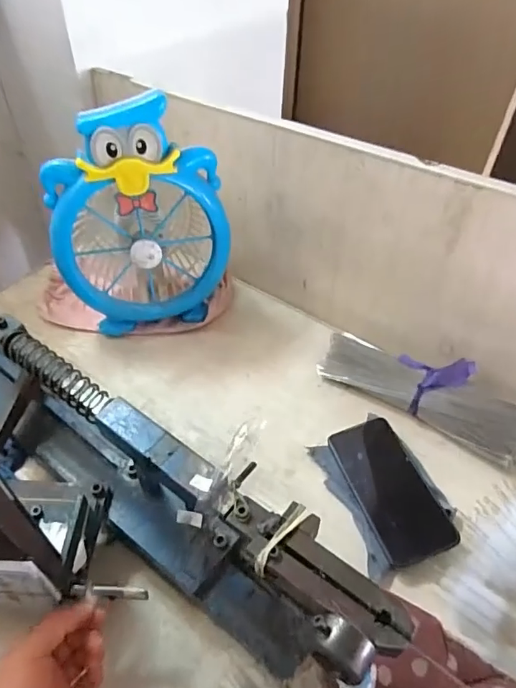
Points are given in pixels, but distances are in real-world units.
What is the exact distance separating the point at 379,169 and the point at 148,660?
21.85 inches

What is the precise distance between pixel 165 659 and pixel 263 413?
0.282 metres

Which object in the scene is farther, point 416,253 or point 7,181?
point 7,181

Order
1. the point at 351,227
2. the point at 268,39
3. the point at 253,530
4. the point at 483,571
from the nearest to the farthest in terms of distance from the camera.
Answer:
the point at 253,530
the point at 483,571
the point at 351,227
the point at 268,39

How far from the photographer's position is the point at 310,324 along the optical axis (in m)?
0.730

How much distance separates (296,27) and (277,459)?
144.6cm

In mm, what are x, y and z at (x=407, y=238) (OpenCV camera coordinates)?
(177, -125, 579)

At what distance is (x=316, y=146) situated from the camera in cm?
58.5

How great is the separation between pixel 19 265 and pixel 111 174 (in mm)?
776

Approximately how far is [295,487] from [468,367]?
25.1 centimetres

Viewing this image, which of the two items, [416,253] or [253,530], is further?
[416,253]

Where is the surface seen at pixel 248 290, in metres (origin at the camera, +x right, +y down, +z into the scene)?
(-0.015, -0.085, 0.777)

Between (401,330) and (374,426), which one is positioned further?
(401,330)

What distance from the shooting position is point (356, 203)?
1.962 ft

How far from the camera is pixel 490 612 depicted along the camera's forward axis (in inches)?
17.24

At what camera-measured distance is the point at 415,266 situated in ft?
1.946

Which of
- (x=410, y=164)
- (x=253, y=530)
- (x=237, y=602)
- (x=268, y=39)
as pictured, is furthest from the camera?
(x=268, y=39)

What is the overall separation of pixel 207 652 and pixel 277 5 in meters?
1.118

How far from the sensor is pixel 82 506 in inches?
16.09

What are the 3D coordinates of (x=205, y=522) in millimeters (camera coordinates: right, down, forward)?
(-40, 136, 364)

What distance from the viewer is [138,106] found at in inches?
20.94

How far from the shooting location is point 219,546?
447mm

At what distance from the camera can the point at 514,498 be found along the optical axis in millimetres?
482
